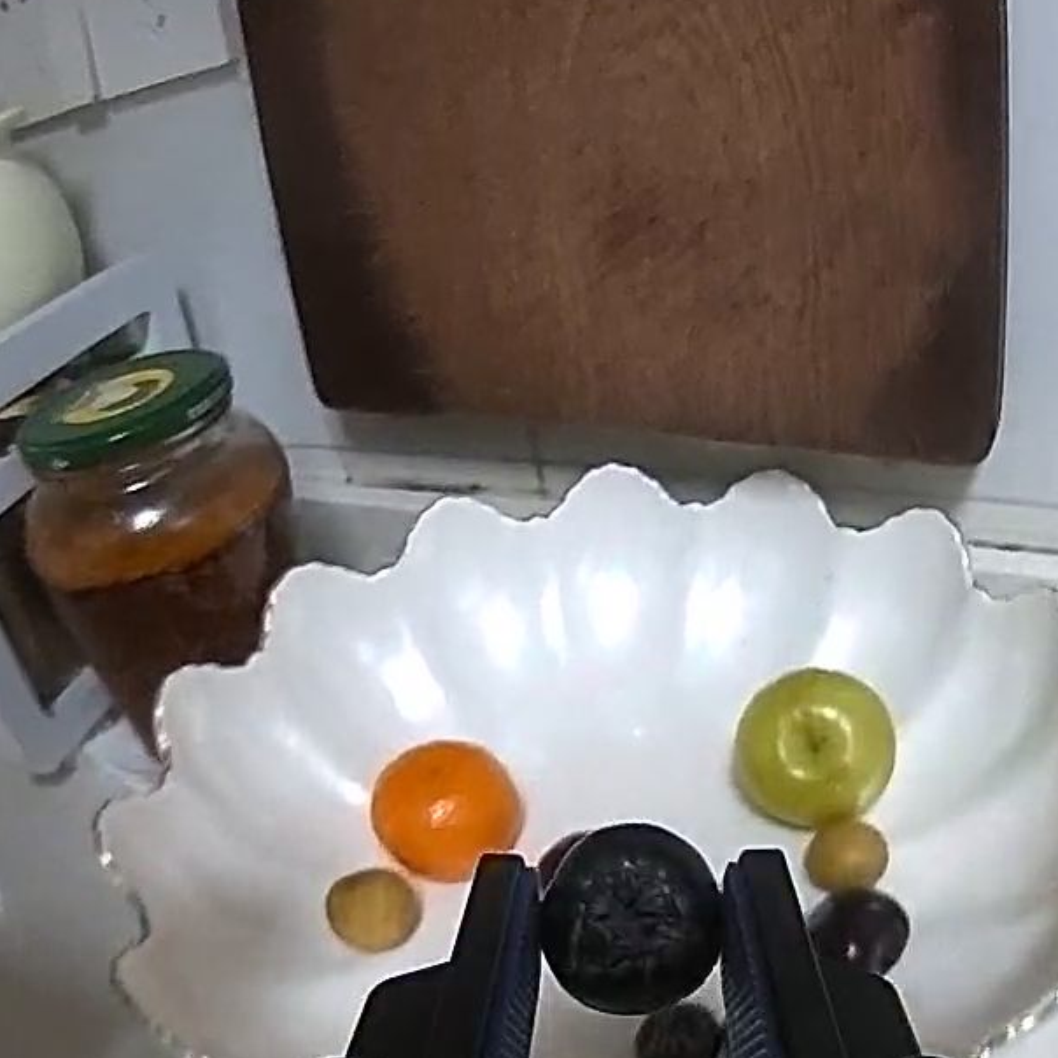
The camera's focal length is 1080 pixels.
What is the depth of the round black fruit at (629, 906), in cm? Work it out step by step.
Physical size ~ 2.2 cm
Endpoints: (629, 824), (629, 1015)
Size in the image = 1015 - 824 = 191 px
Depth = focal length * physical size / size in the image = 1080 * 2.2 / 191 = 12.4 cm
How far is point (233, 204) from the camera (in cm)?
42.4
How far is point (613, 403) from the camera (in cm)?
37.1
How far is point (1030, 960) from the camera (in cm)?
23.1
